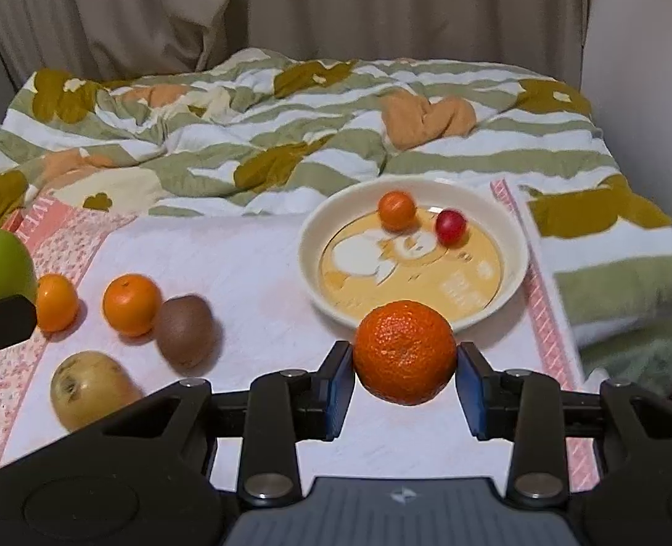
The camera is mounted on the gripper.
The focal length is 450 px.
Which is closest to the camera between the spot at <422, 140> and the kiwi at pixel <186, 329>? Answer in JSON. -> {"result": "kiwi at pixel <186, 329>"}
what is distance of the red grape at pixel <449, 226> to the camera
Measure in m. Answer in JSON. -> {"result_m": 0.407}
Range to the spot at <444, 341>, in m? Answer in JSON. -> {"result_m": 0.135}
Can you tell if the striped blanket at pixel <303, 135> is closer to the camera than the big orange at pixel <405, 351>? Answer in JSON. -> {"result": false}
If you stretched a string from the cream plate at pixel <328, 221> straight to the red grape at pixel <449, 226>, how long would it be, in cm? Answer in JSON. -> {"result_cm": 11.4}
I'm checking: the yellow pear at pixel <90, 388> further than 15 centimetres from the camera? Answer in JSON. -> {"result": true}
